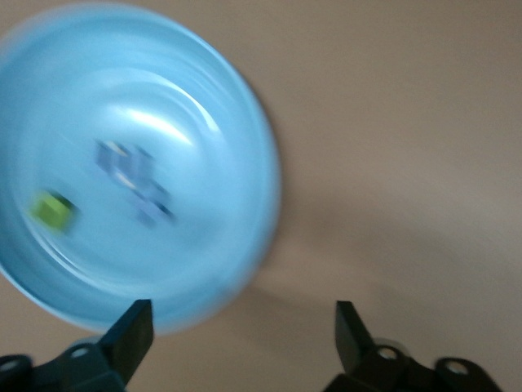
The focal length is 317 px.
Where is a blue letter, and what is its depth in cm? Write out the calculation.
Pixel: (135, 181)
Endpoints: (110, 141), (169, 218)
Size in the image = sqrt((169 - 110)**2 + (218 - 141)**2) = 97 px
True size ~ 6.4 cm
Distance = focal length * true size / size in the image = 317 * 6.4 / 97 = 20.9 cm
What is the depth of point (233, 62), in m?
0.203
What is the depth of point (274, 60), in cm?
20.1
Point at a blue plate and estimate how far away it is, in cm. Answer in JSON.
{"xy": [205, 246], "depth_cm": 21.2}
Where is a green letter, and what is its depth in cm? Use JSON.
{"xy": [53, 208], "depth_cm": 21.5}
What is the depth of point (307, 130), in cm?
20.6
